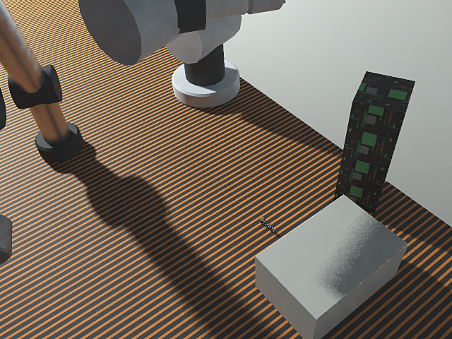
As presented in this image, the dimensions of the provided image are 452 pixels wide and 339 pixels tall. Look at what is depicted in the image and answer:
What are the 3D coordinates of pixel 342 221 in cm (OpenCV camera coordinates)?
(15.6, 7.0, 59.2)

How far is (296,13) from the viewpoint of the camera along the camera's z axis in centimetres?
121.4

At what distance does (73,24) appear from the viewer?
118.6 cm

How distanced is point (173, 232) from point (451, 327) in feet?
1.323

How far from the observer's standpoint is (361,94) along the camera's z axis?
22.84 inches

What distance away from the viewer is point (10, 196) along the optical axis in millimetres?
758

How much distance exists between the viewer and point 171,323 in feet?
1.913

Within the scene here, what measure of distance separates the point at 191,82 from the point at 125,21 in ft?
1.324

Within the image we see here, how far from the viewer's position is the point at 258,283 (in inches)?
23.64

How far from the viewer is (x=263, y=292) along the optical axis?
60.0 centimetres

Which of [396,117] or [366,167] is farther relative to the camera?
[366,167]

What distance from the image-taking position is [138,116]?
2.935 ft

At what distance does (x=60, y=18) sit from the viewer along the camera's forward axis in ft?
3.980

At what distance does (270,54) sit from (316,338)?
1033 mm

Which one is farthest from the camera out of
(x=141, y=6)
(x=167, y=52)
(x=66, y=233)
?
(x=167, y=52)

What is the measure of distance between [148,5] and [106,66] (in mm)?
572

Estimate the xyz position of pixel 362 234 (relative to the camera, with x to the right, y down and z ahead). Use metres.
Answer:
(0.178, 0.085, 0.575)

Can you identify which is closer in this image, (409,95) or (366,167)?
(409,95)

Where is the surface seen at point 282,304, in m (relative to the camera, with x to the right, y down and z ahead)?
(0.072, 0.172, 0.563)

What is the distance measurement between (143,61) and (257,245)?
0.581 m

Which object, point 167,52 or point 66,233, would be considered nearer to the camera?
point 66,233

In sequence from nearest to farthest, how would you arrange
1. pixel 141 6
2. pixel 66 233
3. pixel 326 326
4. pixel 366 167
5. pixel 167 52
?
pixel 141 6
pixel 326 326
pixel 366 167
pixel 66 233
pixel 167 52

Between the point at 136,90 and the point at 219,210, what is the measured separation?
388 mm
